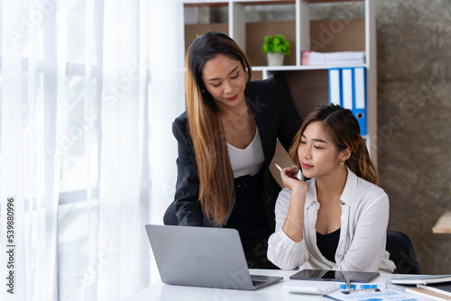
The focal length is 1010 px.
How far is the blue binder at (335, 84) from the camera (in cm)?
404.3
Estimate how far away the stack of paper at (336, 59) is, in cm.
410.5
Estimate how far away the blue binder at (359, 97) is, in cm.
403.3
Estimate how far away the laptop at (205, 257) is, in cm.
264.5
